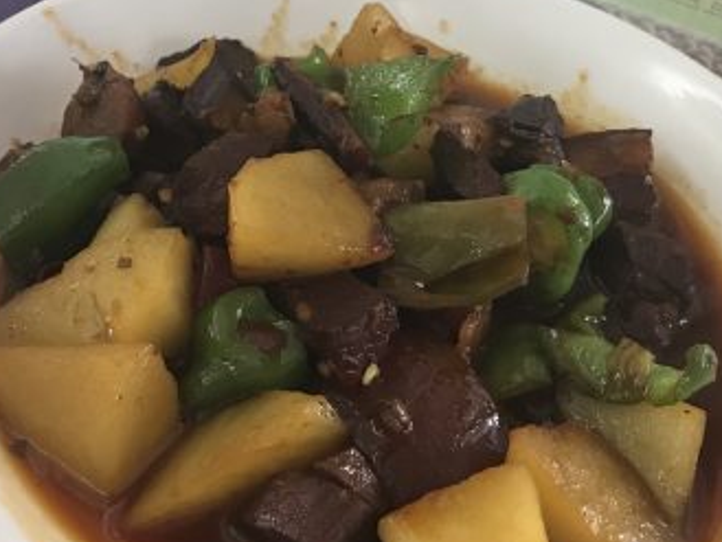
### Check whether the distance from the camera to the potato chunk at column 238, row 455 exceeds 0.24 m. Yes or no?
Yes.

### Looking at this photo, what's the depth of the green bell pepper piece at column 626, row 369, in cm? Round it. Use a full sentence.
From the viewpoint of this photo, the green bell pepper piece at column 626, row 369 is 35 cm away.

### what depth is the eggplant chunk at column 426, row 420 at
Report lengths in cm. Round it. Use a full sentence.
In camera coordinates, the eggplant chunk at column 426, row 420 has a depth of 33 cm.

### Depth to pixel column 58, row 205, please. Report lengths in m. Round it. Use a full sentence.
Relative to the camera, pixel column 58, row 205 sits at a depth of 0.37 m.

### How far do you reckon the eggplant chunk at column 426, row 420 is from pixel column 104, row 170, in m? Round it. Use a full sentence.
A string stretched from the eggplant chunk at column 426, row 420 to pixel column 104, row 170 would measure 0.09 m.

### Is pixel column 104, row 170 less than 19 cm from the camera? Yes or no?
No.

